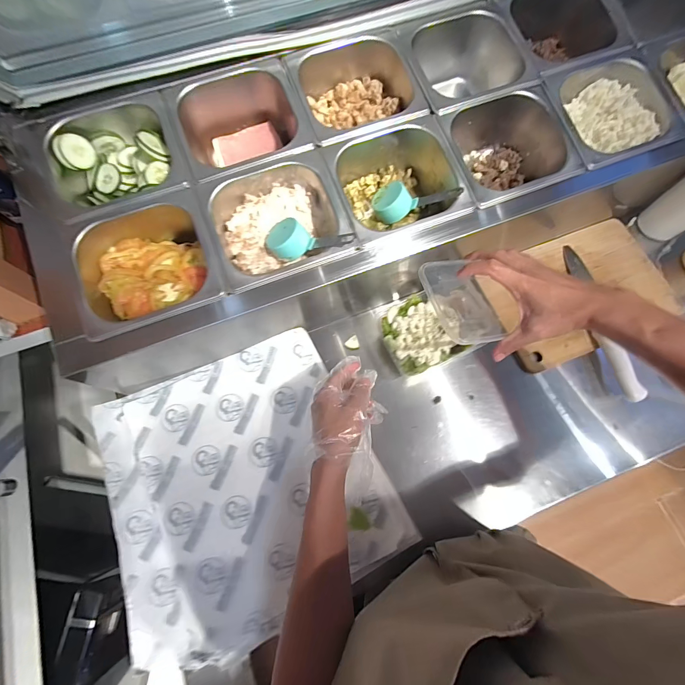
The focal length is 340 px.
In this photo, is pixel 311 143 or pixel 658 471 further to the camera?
pixel 658 471

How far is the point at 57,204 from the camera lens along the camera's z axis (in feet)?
1.477

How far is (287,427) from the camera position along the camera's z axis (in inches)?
20.20

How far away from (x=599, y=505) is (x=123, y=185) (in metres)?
1.710

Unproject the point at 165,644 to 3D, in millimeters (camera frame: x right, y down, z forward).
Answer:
(-223, 379, 423)

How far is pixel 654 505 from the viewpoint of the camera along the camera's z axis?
4.103 ft

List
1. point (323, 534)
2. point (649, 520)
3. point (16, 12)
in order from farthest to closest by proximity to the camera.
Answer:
point (649, 520)
point (16, 12)
point (323, 534)

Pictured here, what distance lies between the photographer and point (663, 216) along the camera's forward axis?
59.2 centimetres

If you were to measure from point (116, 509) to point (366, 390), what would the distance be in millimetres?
386

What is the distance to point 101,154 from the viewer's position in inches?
19.84

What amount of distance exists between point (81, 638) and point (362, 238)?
0.735m

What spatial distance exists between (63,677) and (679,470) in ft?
6.123

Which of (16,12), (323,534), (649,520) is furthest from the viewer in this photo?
(649,520)

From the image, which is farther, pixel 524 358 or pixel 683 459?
pixel 683 459

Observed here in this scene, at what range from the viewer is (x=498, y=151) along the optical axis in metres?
0.580

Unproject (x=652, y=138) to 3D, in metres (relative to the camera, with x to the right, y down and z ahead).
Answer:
(0.464, -0.306, 0.504)

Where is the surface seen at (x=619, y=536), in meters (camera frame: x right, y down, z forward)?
(1.011, 0.709, 1.228)

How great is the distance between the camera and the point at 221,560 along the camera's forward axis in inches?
18.02

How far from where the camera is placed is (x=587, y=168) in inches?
19.09

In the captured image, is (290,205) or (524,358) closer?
(290,205)

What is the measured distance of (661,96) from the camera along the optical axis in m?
0.506

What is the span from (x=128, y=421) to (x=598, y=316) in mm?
628

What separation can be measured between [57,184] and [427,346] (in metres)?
0.560
